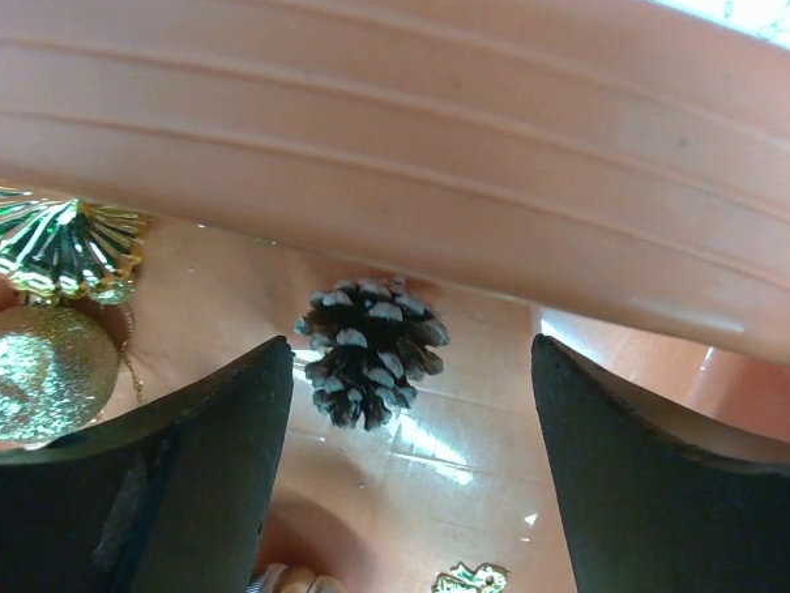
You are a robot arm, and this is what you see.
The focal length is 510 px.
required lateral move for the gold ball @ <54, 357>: left
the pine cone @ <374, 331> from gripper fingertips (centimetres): 2
